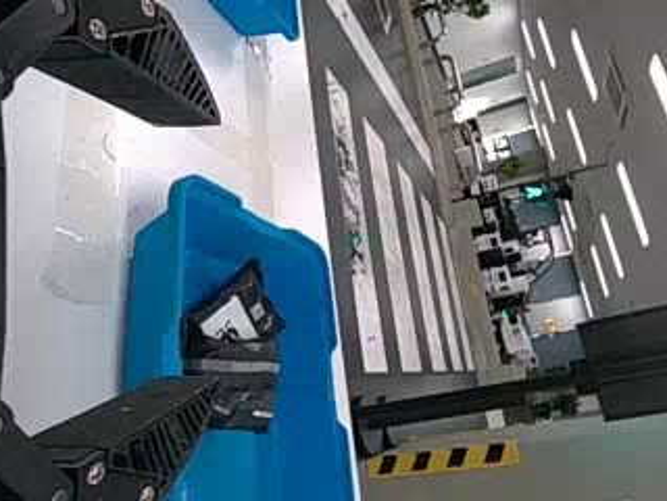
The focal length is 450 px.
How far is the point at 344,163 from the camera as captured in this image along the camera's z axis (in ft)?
10.78

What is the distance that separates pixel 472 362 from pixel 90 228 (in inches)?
253.88

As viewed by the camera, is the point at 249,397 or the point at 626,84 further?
the point at 626,84

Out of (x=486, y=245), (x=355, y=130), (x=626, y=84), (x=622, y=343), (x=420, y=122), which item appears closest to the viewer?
(x=622, y=343)

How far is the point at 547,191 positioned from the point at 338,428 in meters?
7.55

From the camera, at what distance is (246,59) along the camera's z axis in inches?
25.54

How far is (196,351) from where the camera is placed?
0.34 m

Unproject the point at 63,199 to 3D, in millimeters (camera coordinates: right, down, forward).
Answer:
(-191, -37, 345)

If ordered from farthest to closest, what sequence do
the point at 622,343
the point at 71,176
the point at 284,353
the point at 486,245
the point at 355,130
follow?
the point at 486,245, the point at 355,130, the point at 622,343, the point at 284,353, the point at 71,176

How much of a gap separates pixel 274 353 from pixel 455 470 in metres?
2.16

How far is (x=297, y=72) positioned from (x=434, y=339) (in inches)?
159.55

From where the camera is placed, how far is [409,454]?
7.659 feet

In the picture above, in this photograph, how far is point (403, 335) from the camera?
11.719 ft

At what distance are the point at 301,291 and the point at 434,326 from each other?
4.33 meters

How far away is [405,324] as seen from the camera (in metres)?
3.71

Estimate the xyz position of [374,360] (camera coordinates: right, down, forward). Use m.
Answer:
(0.266, 0.700, 2.887)

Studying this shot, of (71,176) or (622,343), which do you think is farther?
(622,343)

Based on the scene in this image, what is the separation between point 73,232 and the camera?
345 mm

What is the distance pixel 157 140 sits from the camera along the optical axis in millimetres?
451

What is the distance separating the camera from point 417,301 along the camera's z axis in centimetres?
421.8

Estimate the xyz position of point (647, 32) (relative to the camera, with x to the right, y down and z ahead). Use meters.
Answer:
(3.002, -2.097, 3.986)

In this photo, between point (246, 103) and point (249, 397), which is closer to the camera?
point (249, 397)

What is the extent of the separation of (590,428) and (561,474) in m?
0.28
